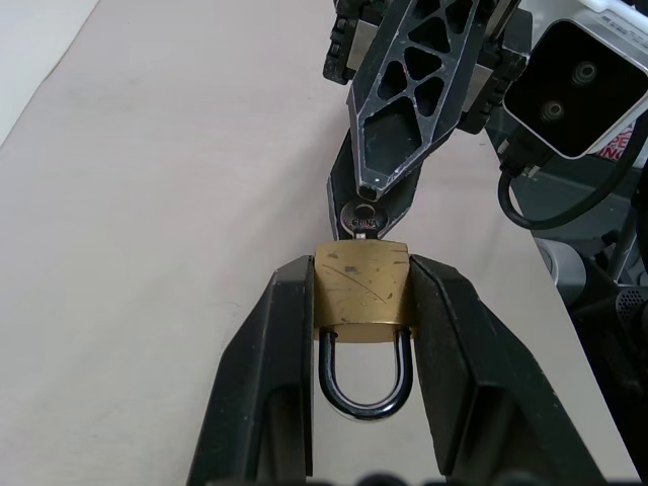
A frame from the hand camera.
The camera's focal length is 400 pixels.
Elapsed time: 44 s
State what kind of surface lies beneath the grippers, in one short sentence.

It is a plain, pale, light-coloured tabletop.

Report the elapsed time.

44 seconds

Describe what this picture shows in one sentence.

A brass padlock is held between two dark gripper jaws while another robotic gripper holds a key at its keyhole end, above a pale surface.

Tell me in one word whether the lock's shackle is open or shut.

Shut

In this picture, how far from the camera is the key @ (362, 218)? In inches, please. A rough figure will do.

Approximately 4 inches

